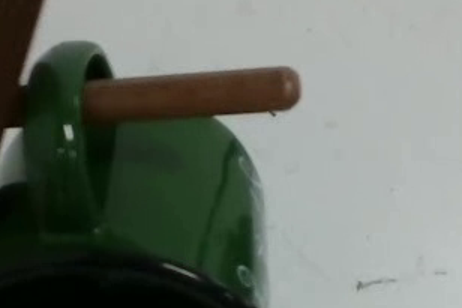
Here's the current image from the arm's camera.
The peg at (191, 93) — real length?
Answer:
approximately 4.4 cm
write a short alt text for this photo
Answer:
a green mug hangs by its handle in front of a pale, slightly marked surface.
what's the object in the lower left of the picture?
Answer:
a green mug
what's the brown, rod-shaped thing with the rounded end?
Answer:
a wooden peg
